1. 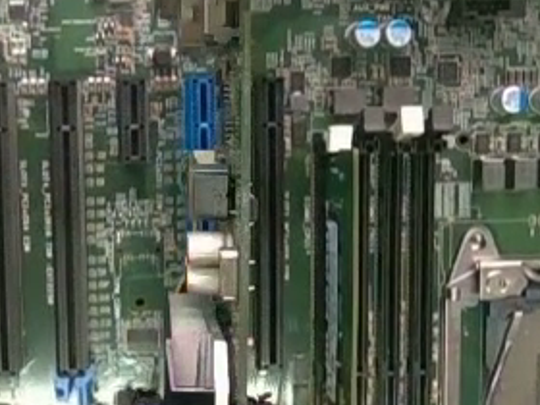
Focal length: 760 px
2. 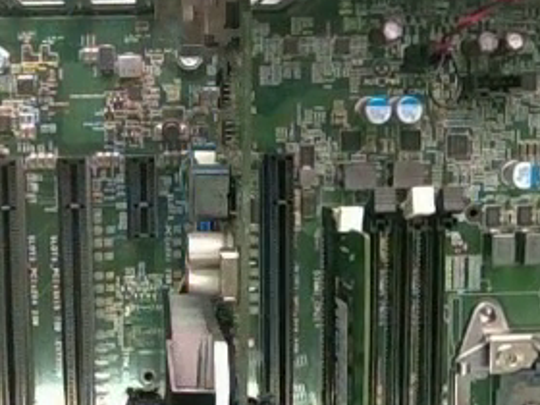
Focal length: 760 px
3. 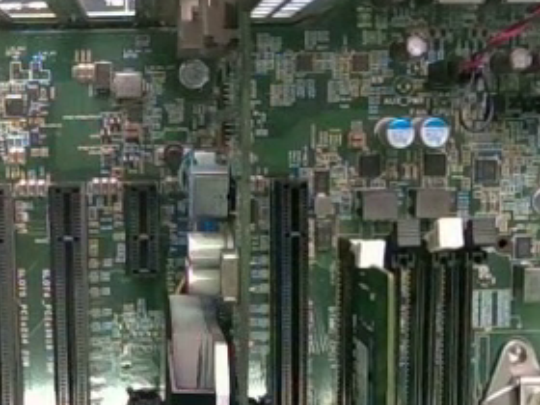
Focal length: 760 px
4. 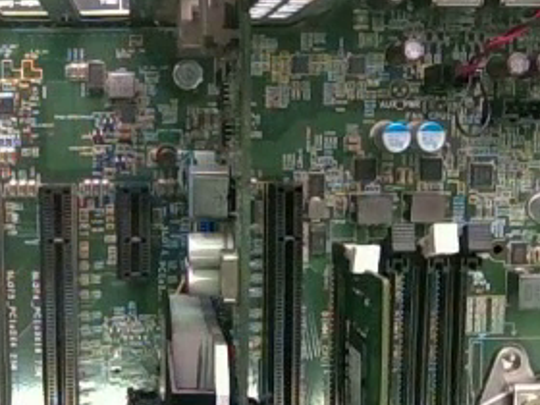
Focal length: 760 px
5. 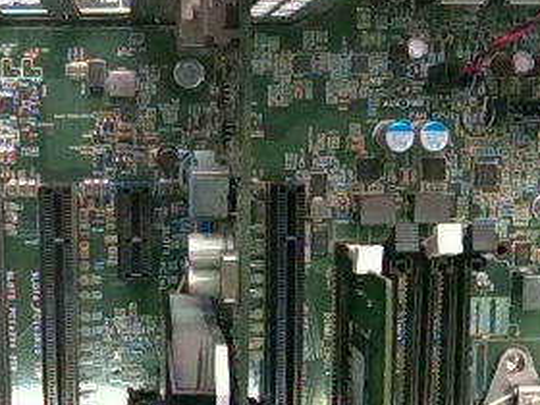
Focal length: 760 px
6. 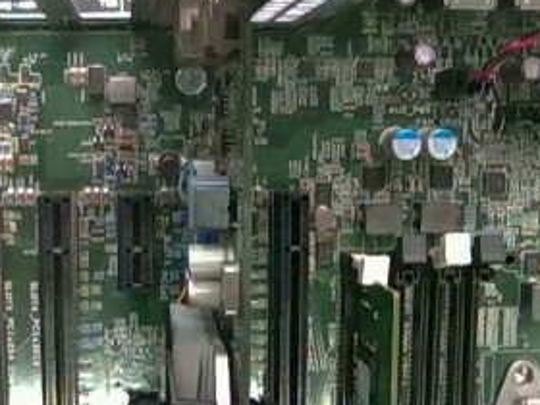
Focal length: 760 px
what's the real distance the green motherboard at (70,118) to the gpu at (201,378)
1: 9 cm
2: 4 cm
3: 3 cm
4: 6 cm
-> 1
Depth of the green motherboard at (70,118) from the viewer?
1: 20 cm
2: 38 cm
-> 1
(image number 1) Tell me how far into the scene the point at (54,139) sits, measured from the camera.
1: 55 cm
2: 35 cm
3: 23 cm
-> 3
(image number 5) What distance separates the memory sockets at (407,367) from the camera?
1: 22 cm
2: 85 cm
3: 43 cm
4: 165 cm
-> 1
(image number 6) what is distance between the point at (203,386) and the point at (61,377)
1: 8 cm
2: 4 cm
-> 1
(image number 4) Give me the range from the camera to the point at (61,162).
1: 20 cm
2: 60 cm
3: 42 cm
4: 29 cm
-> 1
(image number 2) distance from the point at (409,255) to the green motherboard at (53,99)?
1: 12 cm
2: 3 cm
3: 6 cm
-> 1
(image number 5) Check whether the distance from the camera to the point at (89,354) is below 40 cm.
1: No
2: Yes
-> 2
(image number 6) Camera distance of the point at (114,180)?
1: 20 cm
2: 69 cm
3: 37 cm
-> 1
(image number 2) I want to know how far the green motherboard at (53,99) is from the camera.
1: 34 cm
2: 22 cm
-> 2
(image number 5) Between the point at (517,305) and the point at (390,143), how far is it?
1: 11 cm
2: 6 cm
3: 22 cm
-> 2
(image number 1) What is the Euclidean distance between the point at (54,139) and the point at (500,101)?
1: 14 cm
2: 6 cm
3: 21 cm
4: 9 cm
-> 1
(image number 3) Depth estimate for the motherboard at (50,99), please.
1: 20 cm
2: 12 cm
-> 1
